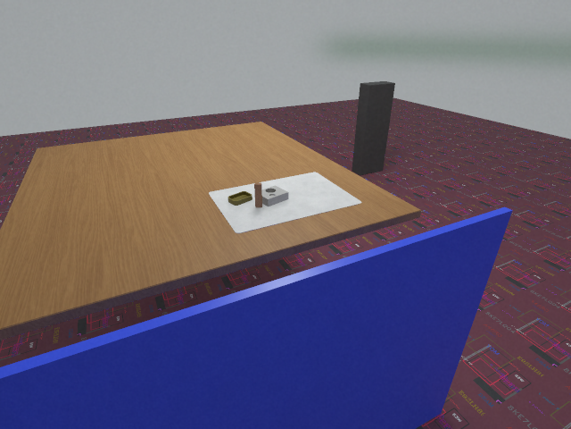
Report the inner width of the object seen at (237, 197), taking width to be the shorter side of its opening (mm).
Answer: 42 mm
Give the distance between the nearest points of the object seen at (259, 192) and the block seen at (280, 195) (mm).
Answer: 11 mm
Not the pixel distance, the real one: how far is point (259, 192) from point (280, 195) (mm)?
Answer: 83 mm
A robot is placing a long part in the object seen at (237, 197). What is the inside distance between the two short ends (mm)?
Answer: 65 mm
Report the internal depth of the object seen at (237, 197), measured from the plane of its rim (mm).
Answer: 11 mm
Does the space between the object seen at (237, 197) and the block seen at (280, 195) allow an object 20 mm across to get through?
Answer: nope
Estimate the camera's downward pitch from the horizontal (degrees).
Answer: 29°
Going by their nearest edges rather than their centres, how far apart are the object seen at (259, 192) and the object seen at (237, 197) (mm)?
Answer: 42 mm
